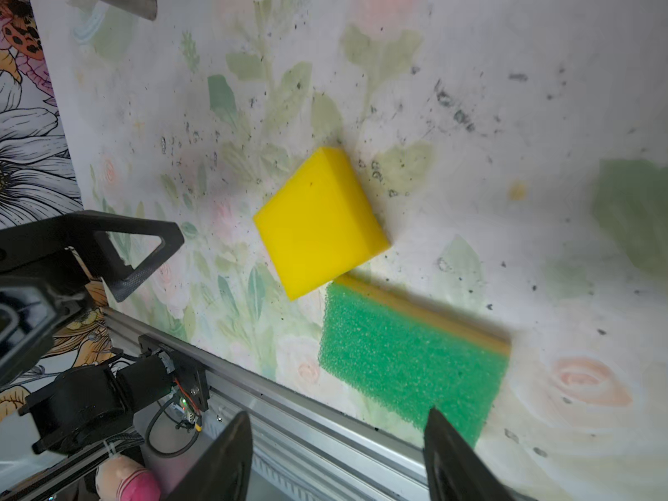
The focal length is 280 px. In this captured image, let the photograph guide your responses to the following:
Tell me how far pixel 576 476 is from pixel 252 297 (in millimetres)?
268

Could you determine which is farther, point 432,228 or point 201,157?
point 201,157

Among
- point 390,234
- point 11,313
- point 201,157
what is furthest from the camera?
point 201,157

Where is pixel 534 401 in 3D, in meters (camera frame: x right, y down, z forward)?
(0.114, 0.080, 0.154)

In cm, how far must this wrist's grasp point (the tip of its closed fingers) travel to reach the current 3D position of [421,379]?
9.6

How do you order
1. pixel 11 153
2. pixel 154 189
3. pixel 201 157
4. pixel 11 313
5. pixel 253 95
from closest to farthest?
1. pixel 11 313
2. pixel 253 95
3. pixel 201 157
4. pixel 154 189
5. pixel 11 153

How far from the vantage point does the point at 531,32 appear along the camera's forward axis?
0.418ft

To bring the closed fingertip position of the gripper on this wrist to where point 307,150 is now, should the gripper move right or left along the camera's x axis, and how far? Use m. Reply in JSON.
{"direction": "left", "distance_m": 0.022}

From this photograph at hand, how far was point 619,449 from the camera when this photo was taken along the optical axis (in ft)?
0.441

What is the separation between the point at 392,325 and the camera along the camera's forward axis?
0.577ft

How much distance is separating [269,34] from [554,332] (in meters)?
0.256

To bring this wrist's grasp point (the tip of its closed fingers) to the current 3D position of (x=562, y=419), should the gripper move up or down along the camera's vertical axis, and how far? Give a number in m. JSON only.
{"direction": "down", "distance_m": 0.031}

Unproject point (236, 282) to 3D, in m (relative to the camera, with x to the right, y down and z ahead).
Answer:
(-0.103, 0.033, 0.298)

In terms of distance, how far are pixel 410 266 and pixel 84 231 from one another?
0.739 ft

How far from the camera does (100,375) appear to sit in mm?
359

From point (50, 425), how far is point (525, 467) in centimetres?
45.7

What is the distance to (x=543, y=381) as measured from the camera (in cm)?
14.9

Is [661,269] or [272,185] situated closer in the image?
[661,269]

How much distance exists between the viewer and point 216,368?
36.2 cm

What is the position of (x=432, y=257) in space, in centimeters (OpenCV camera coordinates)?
(6.1, 0.4, 17.3)

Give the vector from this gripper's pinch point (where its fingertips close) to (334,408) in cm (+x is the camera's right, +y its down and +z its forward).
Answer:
(-0.1, 8.2, 16.1)

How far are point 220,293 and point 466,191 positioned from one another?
0.897ft

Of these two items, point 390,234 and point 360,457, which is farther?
point 360,457

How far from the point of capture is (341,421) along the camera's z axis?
248 millimetres

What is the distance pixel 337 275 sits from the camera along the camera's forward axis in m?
0.189

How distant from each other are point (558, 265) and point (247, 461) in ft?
0.513

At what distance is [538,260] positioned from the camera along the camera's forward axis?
141 millimetres
